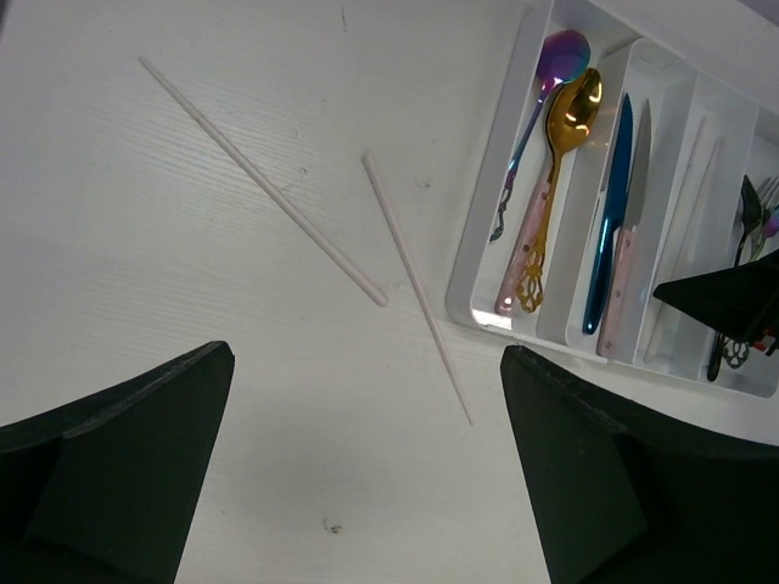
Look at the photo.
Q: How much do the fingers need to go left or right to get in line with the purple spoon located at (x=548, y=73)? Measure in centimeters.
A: Right 13.4 cm
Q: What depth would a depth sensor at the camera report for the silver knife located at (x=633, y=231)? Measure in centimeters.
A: 42.6 cm
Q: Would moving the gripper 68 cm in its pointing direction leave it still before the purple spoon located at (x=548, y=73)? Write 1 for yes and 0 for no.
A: 0
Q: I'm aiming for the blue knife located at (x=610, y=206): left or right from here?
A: Right
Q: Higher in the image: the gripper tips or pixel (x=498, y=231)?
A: Pixel (x=498, y=231)
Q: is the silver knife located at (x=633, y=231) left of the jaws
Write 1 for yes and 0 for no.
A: 0
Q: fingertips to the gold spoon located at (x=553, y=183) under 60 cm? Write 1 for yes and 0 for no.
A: 1
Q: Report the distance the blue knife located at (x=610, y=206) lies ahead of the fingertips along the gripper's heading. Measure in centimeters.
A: 24.7 cm
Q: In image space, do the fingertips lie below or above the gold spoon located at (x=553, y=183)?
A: Below
